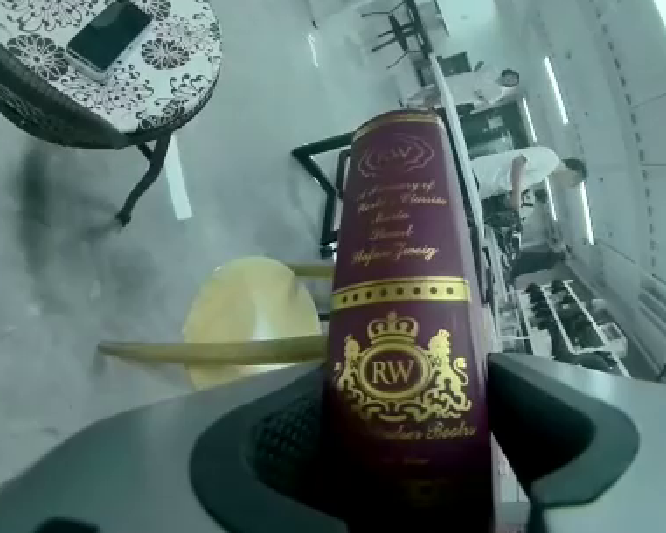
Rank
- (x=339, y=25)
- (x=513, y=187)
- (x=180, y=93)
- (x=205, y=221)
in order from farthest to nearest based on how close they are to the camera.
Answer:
1. (x=339, y=25)
2. (x=513, y=187)
3. (x=205, y=221)
4. (x=180, y=93)

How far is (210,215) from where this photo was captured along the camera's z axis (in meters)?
0.863

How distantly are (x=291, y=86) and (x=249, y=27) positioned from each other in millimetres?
368

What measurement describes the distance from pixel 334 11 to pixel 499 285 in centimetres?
250.2

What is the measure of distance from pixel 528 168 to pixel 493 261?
80.7cm

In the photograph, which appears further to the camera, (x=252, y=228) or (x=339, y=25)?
(x=339, y=25)

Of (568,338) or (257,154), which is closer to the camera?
(257,154)

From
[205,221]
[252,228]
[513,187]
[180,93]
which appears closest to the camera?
[180,93]

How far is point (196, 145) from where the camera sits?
0.829 m

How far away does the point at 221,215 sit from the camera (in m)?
0.895

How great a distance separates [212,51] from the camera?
388 millimetres

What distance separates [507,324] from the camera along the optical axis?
3.230 m

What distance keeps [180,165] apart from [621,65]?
416.4cm

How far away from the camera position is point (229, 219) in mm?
921

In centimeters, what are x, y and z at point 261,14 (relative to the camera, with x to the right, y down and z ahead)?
(-46.9, -127.1, 106.4)

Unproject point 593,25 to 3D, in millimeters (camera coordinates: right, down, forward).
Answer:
(2885, -2909, 1334)

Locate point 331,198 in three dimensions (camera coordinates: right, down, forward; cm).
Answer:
(-1.7, -35.6, 138.1)

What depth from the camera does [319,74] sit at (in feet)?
4.867

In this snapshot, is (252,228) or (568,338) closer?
(252,228)

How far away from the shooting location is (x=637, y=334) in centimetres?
210.6

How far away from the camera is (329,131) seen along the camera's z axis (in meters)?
1.524

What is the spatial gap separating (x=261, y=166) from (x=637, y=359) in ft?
14.738

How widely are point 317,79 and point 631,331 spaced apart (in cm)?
492.8
